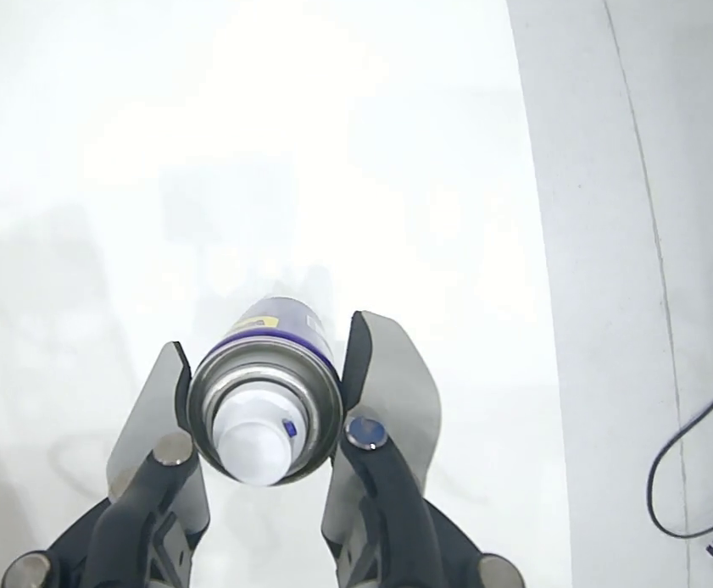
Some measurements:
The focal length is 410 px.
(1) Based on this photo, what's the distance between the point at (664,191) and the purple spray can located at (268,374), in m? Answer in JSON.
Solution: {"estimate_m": 0.904}
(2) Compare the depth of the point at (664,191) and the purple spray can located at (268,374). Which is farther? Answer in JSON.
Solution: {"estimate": "point at (664,191)"}
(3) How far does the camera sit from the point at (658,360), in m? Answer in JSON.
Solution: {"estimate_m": 0.806}
